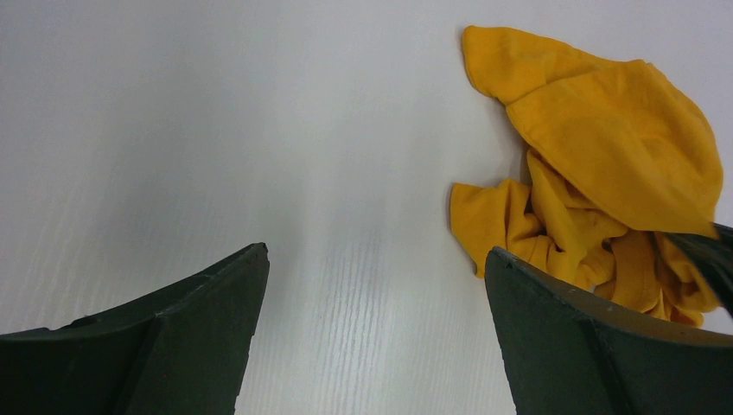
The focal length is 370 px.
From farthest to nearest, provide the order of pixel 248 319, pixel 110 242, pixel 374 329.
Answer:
pixel 374 329, pixel 110 242, pixel 248 319

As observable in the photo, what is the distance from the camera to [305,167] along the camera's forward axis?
23.6 centimetres

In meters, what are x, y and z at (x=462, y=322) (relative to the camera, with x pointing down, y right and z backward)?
(0.085, 0.065, -0.273)

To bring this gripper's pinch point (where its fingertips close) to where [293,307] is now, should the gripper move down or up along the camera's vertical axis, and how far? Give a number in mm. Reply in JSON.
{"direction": "down", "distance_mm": 41}

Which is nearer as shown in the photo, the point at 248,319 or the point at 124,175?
the point at 248,319

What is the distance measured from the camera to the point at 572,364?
0.082 metres

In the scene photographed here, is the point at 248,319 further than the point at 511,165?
No

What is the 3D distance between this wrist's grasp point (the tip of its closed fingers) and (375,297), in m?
0.106

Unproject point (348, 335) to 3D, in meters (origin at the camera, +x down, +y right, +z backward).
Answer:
(0.081, -0.015, -0.237)

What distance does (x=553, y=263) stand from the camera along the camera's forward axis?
267mm

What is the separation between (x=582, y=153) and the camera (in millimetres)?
283

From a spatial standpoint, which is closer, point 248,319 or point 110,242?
point 248,319

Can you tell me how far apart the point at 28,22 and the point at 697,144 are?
446 millimetres

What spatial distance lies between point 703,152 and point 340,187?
0.291 metres

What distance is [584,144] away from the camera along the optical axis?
28.3cm

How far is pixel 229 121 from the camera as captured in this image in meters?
0.219

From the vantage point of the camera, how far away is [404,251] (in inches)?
10.19

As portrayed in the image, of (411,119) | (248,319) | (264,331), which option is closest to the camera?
(248,319)

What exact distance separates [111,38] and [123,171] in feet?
0.237

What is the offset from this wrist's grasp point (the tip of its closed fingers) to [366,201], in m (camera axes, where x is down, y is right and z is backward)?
(-0.023, -0.004, -0.101)

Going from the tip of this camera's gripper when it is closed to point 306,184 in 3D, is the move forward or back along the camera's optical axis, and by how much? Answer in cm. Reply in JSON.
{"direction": "forward", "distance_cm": 8.5}

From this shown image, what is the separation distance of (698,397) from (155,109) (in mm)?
238

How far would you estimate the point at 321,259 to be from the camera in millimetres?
234

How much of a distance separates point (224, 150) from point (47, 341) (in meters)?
0.178

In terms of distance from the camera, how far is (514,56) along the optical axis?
310 millimetres

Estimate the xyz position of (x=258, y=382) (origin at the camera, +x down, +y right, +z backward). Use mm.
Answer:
(101, -65, -213)

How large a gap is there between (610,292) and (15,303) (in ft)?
1.339
